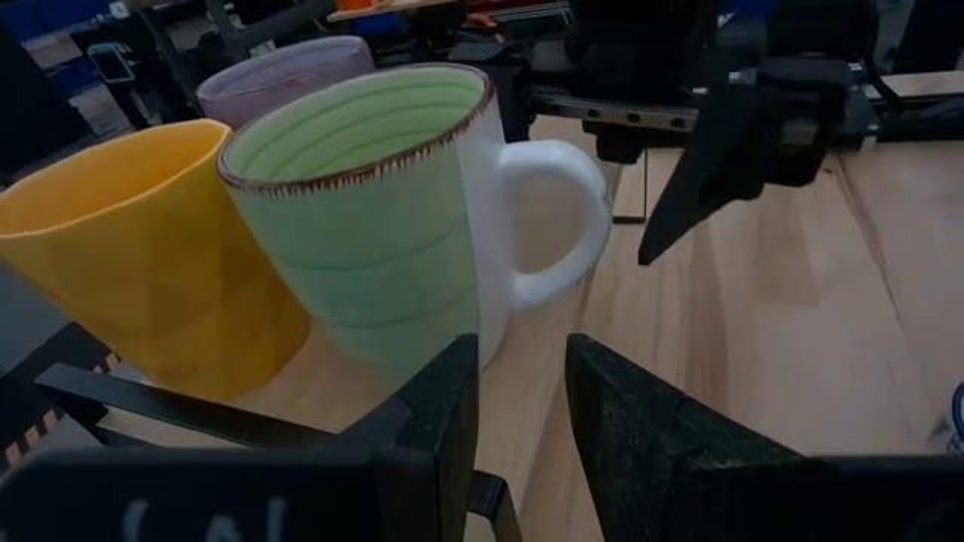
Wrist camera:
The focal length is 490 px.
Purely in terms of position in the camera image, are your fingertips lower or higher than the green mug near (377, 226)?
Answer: lower
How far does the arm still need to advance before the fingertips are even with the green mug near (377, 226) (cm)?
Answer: 3.5cm
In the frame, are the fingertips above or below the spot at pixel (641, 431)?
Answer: above
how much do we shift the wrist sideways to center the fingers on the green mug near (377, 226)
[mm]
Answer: 40mm left
